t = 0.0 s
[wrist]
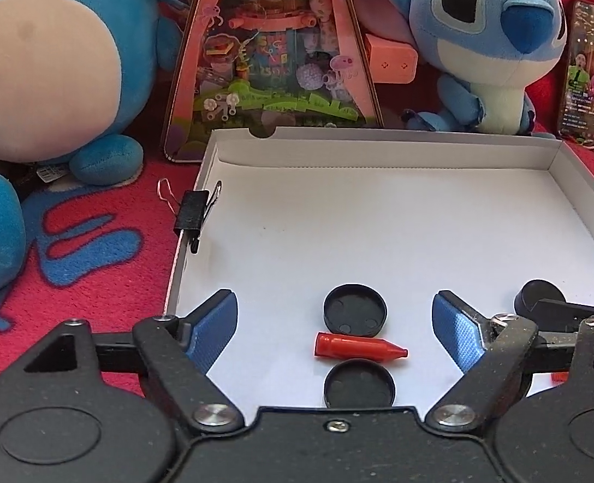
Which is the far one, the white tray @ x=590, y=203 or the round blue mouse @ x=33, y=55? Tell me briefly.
The white tray.
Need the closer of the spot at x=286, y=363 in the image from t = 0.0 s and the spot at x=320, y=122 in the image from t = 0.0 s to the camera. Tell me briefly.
Going with the spot at x=286, y=363 in the image from t = 0.0 s.
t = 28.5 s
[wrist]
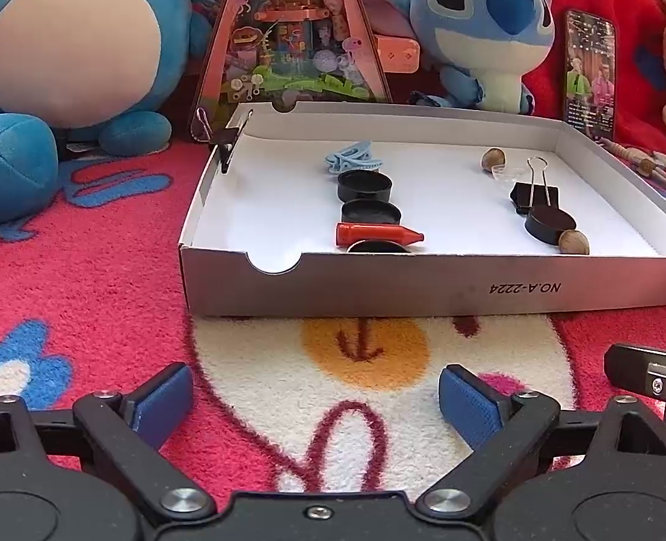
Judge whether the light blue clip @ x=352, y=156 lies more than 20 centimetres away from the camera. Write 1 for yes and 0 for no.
1
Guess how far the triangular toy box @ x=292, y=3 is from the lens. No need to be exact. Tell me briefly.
Its depth is about 33 centimetres.
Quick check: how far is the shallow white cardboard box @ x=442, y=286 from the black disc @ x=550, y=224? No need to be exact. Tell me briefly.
I'd say 12 centimetres.
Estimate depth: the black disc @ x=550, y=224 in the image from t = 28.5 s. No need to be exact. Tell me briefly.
That's 25 centimetres.
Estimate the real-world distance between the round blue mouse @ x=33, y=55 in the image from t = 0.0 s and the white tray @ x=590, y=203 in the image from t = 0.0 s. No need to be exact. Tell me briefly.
roughly 42 centimetres
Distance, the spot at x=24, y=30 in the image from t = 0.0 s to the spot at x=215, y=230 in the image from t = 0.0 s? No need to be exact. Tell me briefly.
They're about 18 centimetres apart.
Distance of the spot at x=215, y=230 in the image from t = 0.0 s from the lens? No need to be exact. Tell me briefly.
The camera is 26 centimetres from the spot at x=215, y=230 in the image from t = 0.0 s.
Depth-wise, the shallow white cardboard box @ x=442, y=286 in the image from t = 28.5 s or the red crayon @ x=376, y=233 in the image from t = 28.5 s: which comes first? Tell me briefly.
The shallow white cardboard box is in front.
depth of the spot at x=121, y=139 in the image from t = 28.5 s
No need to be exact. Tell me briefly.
Depth: 33 centimetres.
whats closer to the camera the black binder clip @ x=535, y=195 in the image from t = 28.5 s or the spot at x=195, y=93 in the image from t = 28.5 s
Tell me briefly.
I'd say the black binder clip @ x=535, y=195 in the image from t = 28.5 s.
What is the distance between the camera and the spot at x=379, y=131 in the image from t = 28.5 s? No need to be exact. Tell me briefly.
Looks like 37 centimetres.
